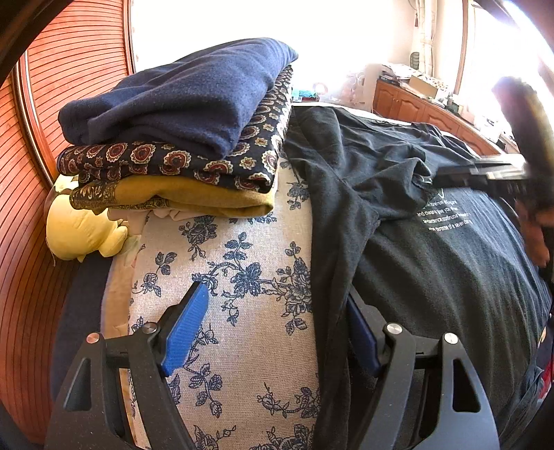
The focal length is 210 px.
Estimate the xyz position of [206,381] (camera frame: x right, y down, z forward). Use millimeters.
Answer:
(-33, 77, 86)

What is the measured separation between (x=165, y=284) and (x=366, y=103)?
8.075 feet

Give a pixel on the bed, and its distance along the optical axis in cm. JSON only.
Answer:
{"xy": [239, 277], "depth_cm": 12.8}

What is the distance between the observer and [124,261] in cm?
39.1

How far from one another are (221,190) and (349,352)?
0.12 meters

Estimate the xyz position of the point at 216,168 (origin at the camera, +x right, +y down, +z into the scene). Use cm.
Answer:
(-2.9, -3.2, 10.3)

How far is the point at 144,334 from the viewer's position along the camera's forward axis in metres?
0.07

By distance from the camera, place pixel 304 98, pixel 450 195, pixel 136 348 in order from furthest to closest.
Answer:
pixel 304 98
pixel 450 195
pixel 136 348

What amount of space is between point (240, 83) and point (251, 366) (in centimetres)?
15.9

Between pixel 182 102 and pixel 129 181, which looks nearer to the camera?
pixel 182 102

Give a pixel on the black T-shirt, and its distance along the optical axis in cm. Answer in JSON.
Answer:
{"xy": [450, 277], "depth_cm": 11.7}

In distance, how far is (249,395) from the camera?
8.3 cm

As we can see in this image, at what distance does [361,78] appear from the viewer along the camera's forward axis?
160.4 centimetres

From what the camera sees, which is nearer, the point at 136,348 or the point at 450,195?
the point at 136,348

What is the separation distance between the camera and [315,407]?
3.08 inches

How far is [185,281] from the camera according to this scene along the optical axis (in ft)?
0.41

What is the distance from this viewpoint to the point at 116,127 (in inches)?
3.60

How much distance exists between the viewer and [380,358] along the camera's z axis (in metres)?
0.06

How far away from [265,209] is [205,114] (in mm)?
71
